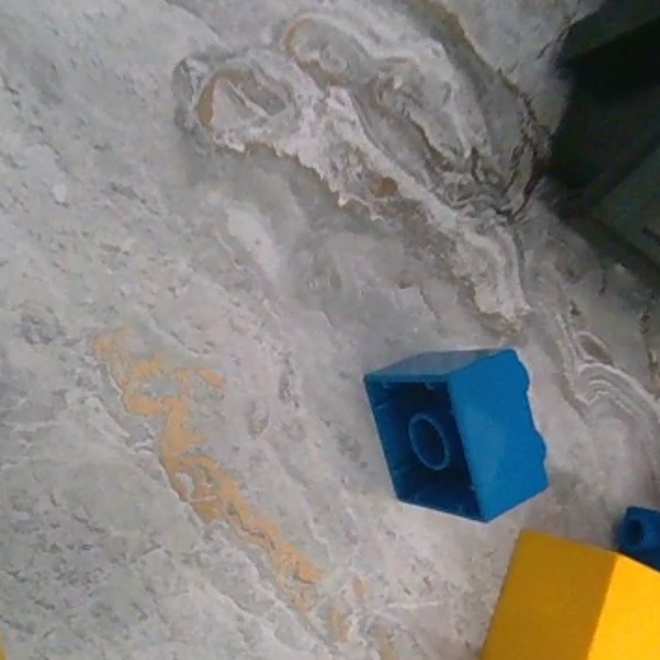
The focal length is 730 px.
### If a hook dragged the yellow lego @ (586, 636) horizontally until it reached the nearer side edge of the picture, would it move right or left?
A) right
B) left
A) right

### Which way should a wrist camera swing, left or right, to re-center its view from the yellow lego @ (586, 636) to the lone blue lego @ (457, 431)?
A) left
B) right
A) left

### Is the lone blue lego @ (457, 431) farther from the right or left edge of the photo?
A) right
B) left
B) left

